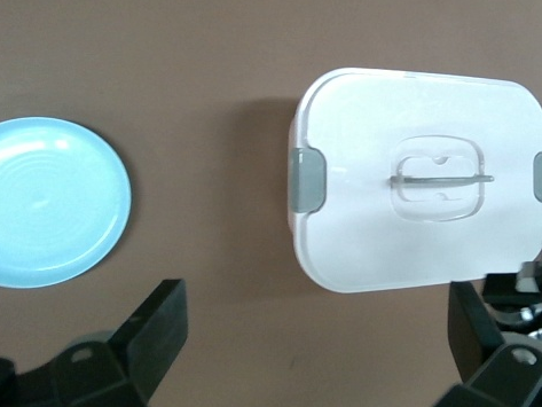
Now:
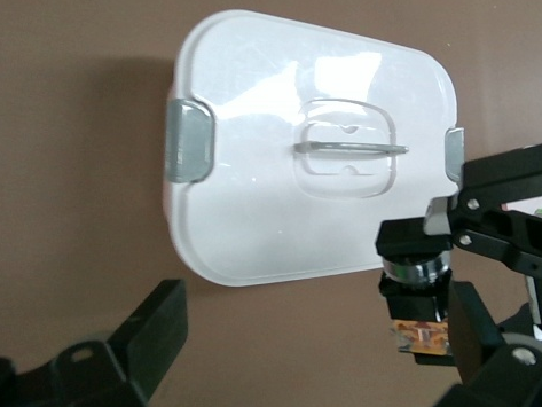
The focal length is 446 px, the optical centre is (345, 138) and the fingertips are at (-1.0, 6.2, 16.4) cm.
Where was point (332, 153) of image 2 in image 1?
[425, 184]
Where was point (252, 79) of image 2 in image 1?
[355, 126]
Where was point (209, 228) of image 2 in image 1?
[323, 247]
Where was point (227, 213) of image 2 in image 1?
[337, 235]
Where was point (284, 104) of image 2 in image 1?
[382, 145]
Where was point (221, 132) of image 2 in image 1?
[331, 172]
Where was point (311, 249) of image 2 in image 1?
[406, 263]
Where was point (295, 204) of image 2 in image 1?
[392, 227]
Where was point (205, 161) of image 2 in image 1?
[319, 195]
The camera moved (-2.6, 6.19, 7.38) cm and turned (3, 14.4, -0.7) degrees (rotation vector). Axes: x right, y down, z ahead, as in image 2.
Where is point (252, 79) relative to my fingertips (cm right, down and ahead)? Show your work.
Match in image 1: (355, 126)
Lens distortion: small
Without the rotation = (355, 126) rotated by (-3, -14.4, 0.7) degrees = (241, 149)
Disparity in y = 149 - 79 = 70 px
Pixels from centre = 149 - 138 = 11 px
Depth = (focal length * move down - pixels from centre * move ahead) / disparity = (446 * 6.19 - 11 * 7.38) / 70 = (2760.74 - 81.18) / 70 = 2679.56 / 70 = 38.3 cm
Right of the camera = (x - centre x) * depth / focal length = (252 - 345) * 38.3 / 446 = -8.0 cm
Down from the camera = (y - centre y) * depth / focal length = (79 - 138) * 38.3 / 446 = -5.1 cm
From the fingertips = (right, down, depth) - fingertips = (-8.0, -5.1, 38.3) - (-1.0, 6.2, 16.4) = (-7.0, -11.3, 21.9) cm
Between the fingers? no
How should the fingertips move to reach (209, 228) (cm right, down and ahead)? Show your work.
Match in image 1: (323, 247)
Lens distortion: small
Without the rotation = (323, 247) rotated by (-3, -14.4, 0.7) degrees = (204, 277)
Disparity in y = 277 - 228 = 49 px
Pixels from centre = 277 - 138 = 139 px
Depth = (focal length * move down - pixels from centre * move ahead) / disparity = (446 * 6.19 - 139 * 7.38) / 49 = (2760.74 - 1025.82) / 49 = 1734.92 / 49 = 35.4 cm
Right of the camera = (x - centre x) * depth / focal length = (209 - 345) * 35.4 / 446 = -10.8 cm
Down from the camera = (y - centre y) * depth / focal length = (228 - 138) * 35.4 / 446 = 7.1 cm
From the fingertips = (right, down, depth) - fingertips = (-10.8, 7.1, 35.4) - (-1.0, 6.2, 16.4) = (-9.8, 0.9, 19.0) cm
Between the fingers? no
